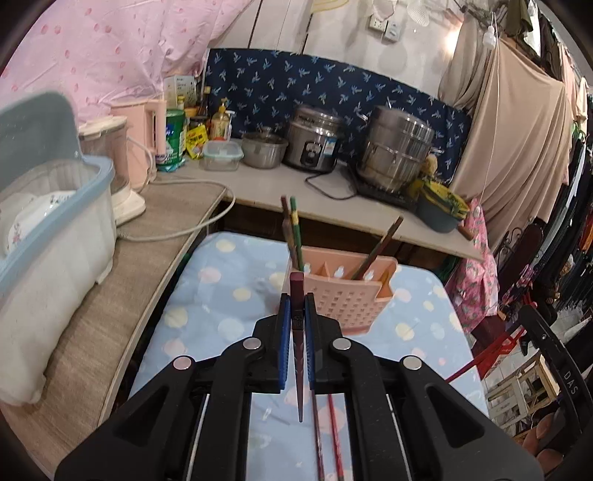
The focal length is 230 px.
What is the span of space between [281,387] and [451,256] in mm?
1121

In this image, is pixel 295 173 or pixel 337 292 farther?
pixel 295 173

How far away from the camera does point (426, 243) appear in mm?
713

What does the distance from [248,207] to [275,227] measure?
0.130 metres

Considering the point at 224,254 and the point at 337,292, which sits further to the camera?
the point at 224,254

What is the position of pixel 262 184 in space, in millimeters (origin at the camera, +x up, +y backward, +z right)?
(186, -741, -117)

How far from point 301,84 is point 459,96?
88.8 cm

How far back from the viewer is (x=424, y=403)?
45mm

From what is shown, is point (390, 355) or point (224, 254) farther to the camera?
point (224, 254)

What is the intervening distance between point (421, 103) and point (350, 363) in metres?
1.288

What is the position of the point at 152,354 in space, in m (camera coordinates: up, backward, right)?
(-0.184, -0.278, -0.233)

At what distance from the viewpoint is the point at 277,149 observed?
0.822m

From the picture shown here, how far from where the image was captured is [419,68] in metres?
0.870

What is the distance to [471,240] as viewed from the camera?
33.88 inches

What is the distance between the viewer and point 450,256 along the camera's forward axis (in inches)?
35.92

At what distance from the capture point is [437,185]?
86.0 cm

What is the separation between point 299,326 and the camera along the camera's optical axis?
11.8cm

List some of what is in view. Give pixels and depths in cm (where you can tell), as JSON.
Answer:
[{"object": "pink slotted holder", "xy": [348, 295], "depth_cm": 33.0}, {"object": "rice cooker", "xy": [315, 138], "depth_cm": 81.9}, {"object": "dark red chopstick", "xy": [297, 370]}, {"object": "grey counter", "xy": [259, 185], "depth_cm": 73.0}, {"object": "steel steamer pot", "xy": [396, 147], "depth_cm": 73.1}, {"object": "blue spotted table", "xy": [222, 295], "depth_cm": 41.0}]
